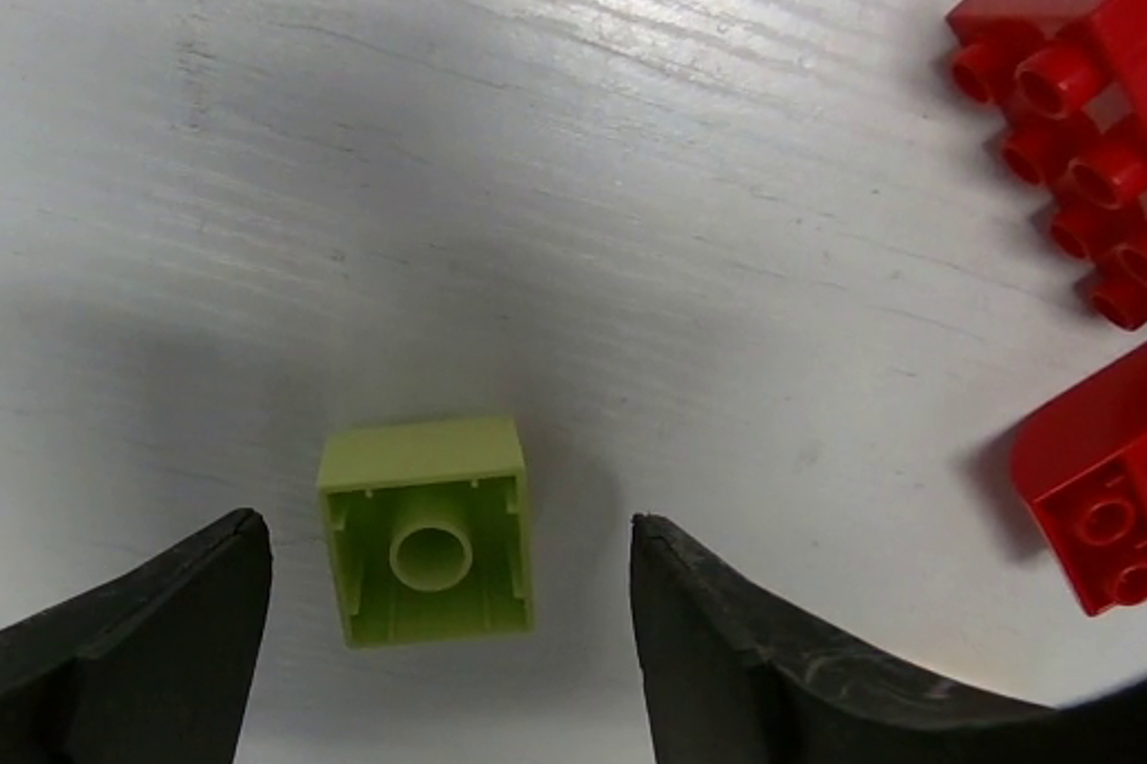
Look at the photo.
Direction check: does moving the square light green lego at column 422, row 500 to the small red lego at column 1085, row 32 mean going left or right in the image?
Right.
Image-space vertical direction needed to move the square light green lego at column 422, row 500 onto the small red lego at column 1085, row 32: up or down?
Up.
Does the square light green lego at column 422, row 500 have a width larger than 10 millimeters? Yes or no?
Yes.
